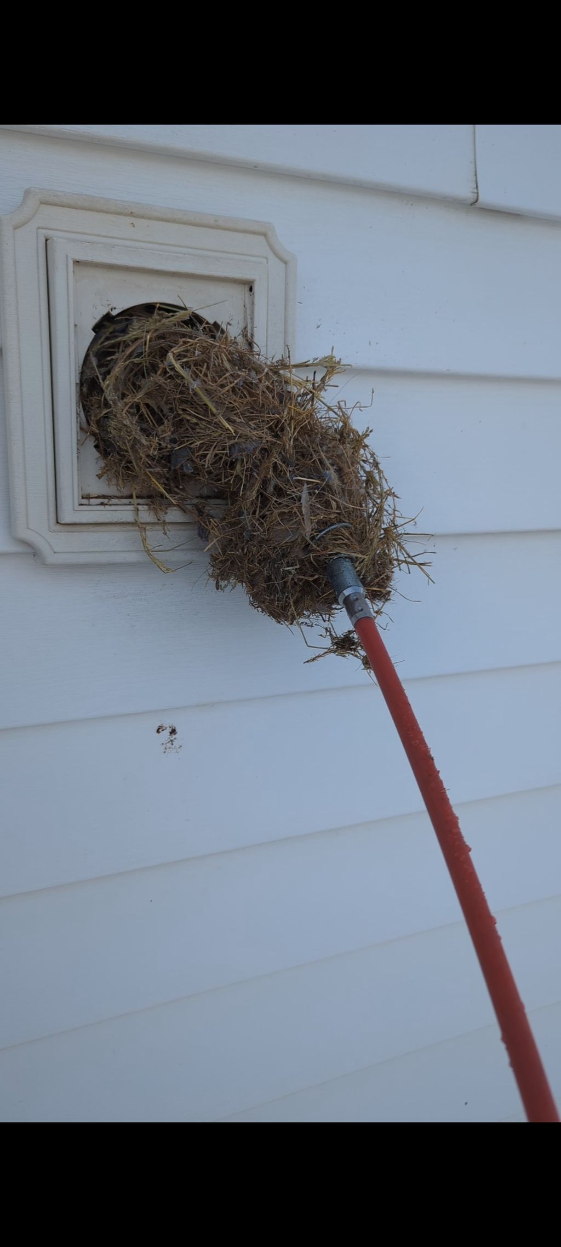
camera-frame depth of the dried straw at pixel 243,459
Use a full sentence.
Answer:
The range from the camera to the dried straw at pixel 243,459 is 62.1 centimeters.
